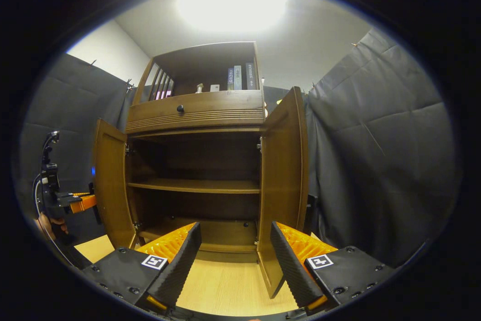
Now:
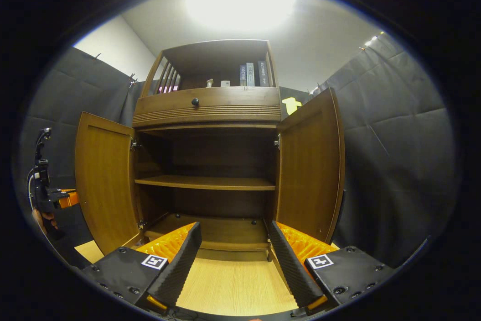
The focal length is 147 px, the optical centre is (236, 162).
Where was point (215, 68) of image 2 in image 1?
[206, 72]
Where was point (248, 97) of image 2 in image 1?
[232, 101]
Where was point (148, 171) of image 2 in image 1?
[141, 175]
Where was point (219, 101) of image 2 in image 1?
[205, 106]
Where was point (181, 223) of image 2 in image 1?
[179, 224]
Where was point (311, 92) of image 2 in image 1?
[306, 92]
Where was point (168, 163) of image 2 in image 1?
[163, 167]
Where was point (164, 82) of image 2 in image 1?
[156, 88]
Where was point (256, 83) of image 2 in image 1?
[243, 86]
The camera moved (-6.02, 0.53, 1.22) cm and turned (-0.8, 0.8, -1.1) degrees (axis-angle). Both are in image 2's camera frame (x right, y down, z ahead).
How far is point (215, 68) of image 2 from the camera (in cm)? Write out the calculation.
In image 1: (206, 72)
Lens distortion: too large to triangulate
Depth by eye ≈ 75.9 cm
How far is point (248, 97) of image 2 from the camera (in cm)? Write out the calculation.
In image 1: (232, 101)
Lens distortion: too large to triangulate
Depth by eye ≈ 45.6 cm
